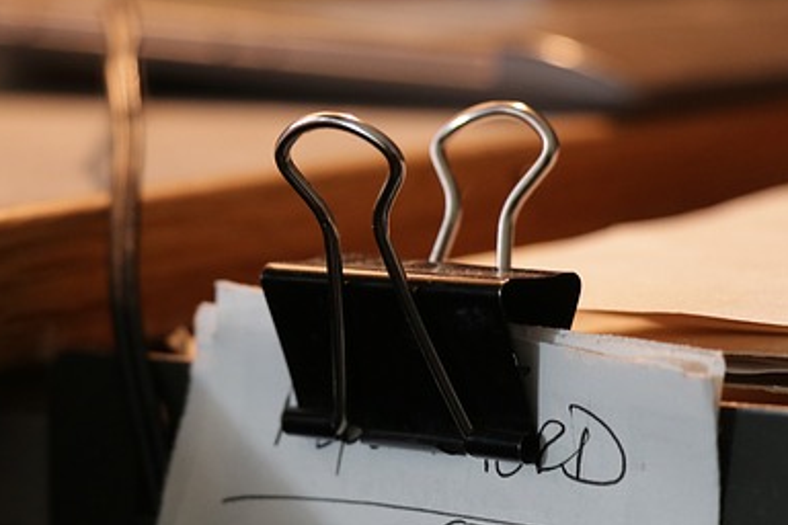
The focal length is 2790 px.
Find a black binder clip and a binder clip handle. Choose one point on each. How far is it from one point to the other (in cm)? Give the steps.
Black binder clip: pixel (413, 314), depth ≈ 28.0 cm
Binder clip handle: pixel (337, 273), depth ≈ 28.5 cm
Difference in the image plane ≈ 0.9 cm
Depth difference = 28.5 - 28.0 = 0.5 cm
Total distance = √(difference in the image plane² + depth difference²) = √(0.9² + 0.5²) = 1.0 cm
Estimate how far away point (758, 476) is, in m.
0.280
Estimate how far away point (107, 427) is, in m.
0.320
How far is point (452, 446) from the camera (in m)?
0.287
